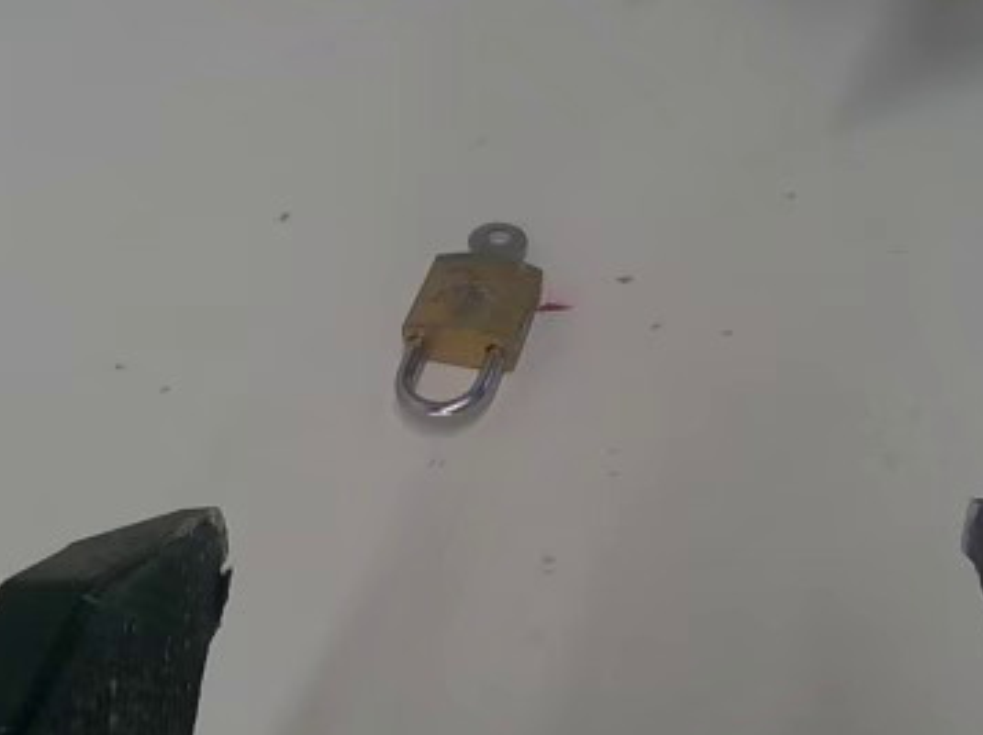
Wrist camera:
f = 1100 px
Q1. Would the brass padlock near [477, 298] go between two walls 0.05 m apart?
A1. Yes

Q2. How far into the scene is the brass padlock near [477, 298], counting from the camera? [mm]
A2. I'd estimate 219 mm.

